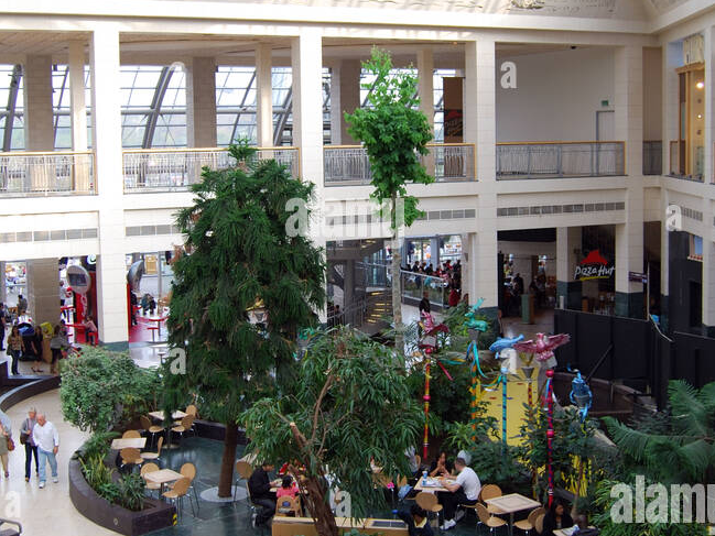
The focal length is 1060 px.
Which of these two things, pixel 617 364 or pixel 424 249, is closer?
pixel 617 364

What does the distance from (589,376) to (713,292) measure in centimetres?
424

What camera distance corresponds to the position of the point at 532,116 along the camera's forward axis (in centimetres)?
3175

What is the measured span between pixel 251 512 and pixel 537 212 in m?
12.9

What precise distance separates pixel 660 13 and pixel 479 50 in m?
4.43

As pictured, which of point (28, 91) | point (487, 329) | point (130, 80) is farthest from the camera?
point (130, 80)

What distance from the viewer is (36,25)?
20.7 metres

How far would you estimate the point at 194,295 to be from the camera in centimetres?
1496

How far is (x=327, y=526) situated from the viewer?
11.7 meters

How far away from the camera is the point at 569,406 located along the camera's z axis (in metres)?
16.5

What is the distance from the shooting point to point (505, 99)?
1316 inches

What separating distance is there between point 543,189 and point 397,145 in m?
9.20

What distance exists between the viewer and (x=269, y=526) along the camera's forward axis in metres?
14.6

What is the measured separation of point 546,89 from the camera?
30770mm

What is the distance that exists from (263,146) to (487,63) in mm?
5758

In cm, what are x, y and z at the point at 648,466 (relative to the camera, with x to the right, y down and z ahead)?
(317, 216, 1156)

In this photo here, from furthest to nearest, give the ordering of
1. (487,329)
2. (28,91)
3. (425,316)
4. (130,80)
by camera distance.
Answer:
(130,80), (28,91), (487,329), (425,316)

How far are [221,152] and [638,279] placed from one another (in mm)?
10848

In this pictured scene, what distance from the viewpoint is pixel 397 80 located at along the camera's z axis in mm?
17830

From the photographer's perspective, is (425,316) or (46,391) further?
(46,391)

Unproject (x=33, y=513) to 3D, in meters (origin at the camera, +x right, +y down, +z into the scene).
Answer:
(-4.71, 3.57, 15.29)

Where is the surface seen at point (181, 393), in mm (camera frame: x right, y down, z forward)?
(-2573, 1833, 15379)
